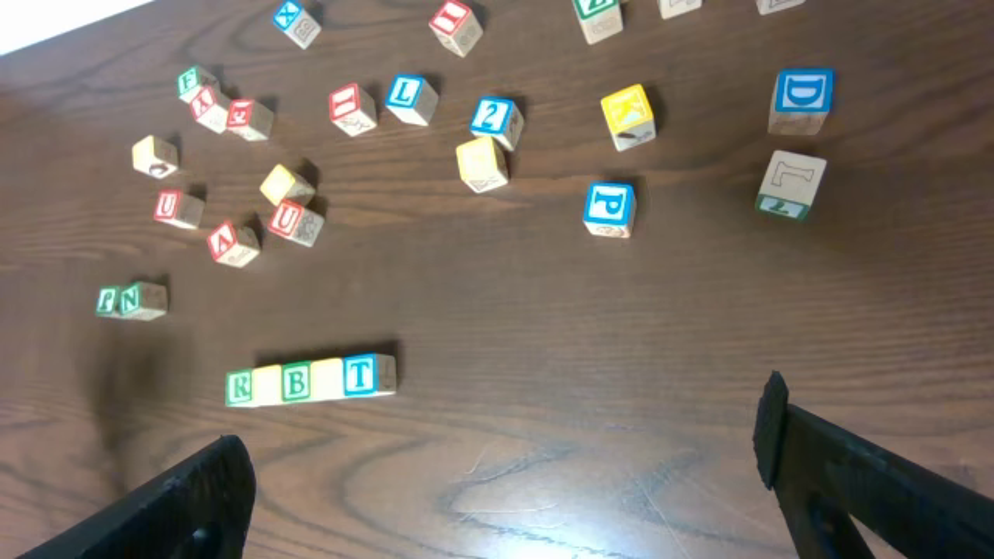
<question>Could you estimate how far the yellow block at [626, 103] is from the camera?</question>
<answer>Looking through the camera, the yellow block at [626, 103] is about 35.4 cm away.</answer>
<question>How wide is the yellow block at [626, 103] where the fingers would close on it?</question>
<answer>To grasp the yellow block at [626, 103], the gripper must open about 2.9 cm.</answer>
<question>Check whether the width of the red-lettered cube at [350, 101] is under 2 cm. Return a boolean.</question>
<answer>False</answer>
